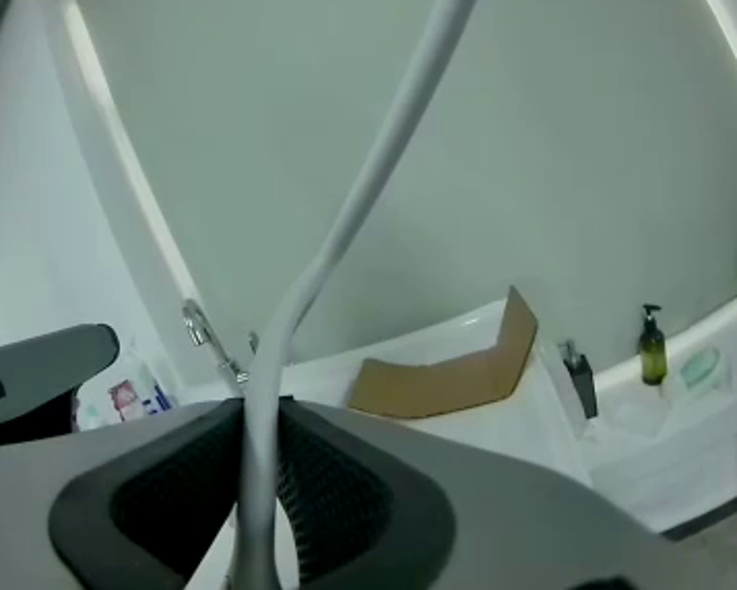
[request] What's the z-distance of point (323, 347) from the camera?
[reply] about 0.833 metres
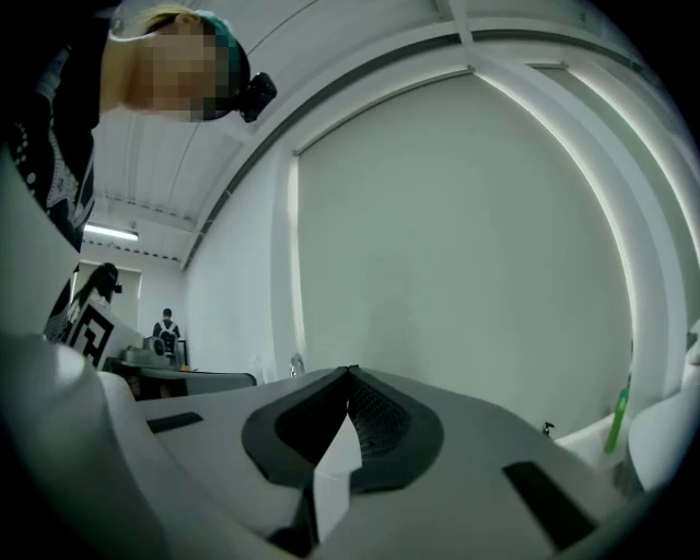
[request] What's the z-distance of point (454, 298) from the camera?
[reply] about 0.541 metres
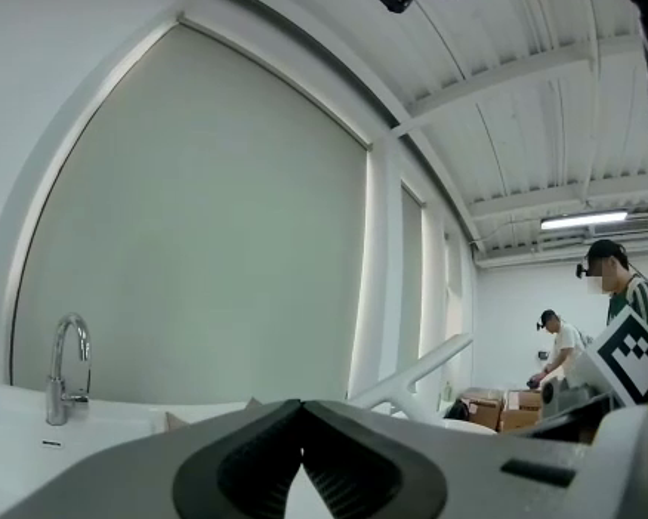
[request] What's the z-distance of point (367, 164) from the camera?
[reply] about 1.791 metres
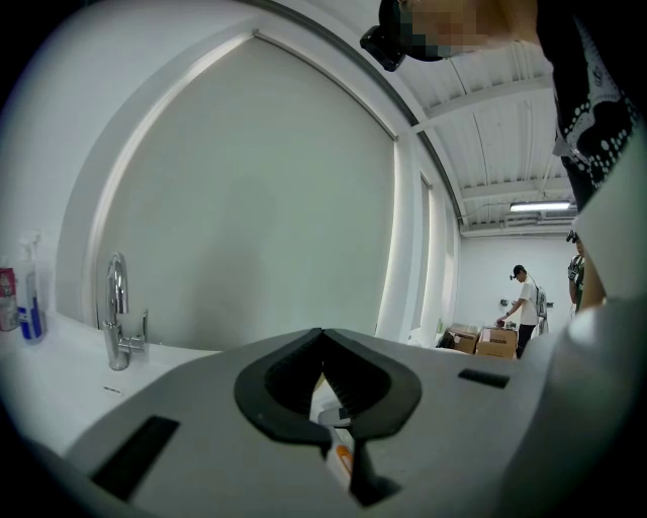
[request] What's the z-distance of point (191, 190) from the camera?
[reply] about 0.417 metres
